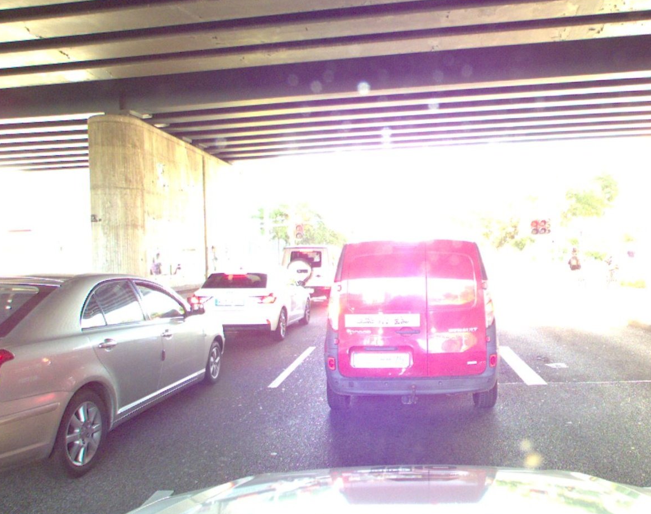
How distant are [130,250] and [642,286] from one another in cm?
1684

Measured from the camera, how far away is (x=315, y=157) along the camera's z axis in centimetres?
2008

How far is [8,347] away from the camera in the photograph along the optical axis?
3676 mm

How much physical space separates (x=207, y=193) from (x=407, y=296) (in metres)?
13.6

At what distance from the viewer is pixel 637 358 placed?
747 centimetres

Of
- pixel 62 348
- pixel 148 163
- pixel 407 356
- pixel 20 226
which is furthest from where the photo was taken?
pixel 20 226

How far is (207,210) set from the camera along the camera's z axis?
17713mm

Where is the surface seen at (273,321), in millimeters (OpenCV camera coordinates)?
(-864, 1165, 10178)

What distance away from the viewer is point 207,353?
257 inches

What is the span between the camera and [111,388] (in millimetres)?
4634

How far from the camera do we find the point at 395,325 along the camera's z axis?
5129 millimetres

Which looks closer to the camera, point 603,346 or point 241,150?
point 603,346

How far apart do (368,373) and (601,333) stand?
6.80 metres

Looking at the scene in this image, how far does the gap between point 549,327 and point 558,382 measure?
17.1 feet

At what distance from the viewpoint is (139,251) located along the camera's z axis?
13549 mm

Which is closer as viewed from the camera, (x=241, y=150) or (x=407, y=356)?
(x=407, y=356)

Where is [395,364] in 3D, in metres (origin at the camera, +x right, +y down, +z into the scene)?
(0.70, 1.02, 5.12)

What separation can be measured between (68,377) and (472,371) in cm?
333

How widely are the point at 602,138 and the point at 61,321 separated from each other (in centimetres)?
1737

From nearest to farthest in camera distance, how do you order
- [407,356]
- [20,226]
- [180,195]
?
[407,356] → [180,195] → [20,226]

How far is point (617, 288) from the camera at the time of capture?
1848cm

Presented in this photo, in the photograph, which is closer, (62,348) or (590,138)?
(62,348)

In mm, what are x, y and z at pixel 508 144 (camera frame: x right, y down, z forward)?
(6331, -3798, 17766)
